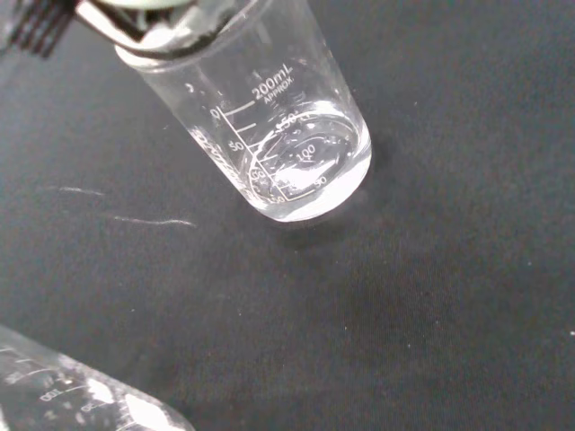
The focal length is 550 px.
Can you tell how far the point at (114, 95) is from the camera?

0.38 m

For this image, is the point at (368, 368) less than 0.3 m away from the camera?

yes

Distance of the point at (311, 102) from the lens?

0.21 m

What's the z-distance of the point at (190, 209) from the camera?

0.28 m

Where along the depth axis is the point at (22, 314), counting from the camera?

0.30 m

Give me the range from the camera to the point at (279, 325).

0.22 m

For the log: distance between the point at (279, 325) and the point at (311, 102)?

0.09 m

